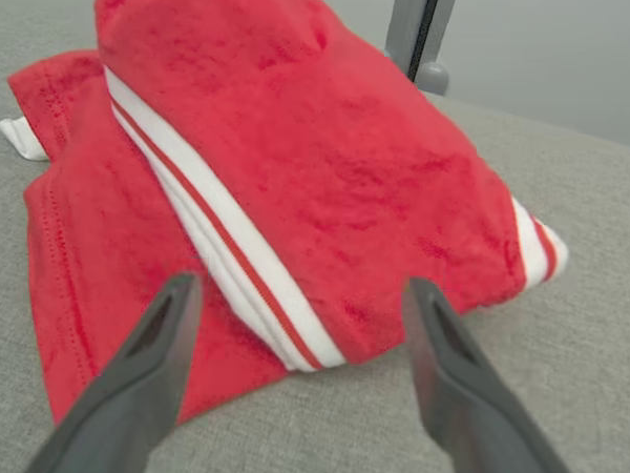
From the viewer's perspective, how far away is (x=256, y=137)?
0.184 m

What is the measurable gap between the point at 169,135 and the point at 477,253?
0.116 metres

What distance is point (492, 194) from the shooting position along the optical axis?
0.181 metres

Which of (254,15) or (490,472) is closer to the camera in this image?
(490,472)

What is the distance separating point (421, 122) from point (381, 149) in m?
0.020

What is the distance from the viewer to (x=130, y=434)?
0.071 metres

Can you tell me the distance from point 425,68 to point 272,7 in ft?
1.606

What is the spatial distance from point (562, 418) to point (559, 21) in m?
0.503

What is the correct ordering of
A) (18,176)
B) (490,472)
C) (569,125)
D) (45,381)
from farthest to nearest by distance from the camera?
(569,125) → (18,176) → (45,381) → (490,472)

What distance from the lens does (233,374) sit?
7.22 inches

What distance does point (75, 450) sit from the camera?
2.56 inches

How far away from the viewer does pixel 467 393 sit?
0.079 m

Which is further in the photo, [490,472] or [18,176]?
[18,176]

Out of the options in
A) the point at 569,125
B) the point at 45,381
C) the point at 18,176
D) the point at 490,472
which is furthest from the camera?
the point at 569,125

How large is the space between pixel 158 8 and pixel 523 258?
0.151 m

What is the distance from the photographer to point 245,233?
0.582ft

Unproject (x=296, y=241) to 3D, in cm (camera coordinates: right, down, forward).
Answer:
(-0.7, 0.1, 17.7)

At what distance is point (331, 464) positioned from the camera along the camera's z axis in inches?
6.79

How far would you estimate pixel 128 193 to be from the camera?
194mm

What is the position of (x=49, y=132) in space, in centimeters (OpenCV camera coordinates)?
(-11.9, -4.7, 23.0)

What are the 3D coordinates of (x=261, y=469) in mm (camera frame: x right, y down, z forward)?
(-18, 78, 169)

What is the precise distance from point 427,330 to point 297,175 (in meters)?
0.100
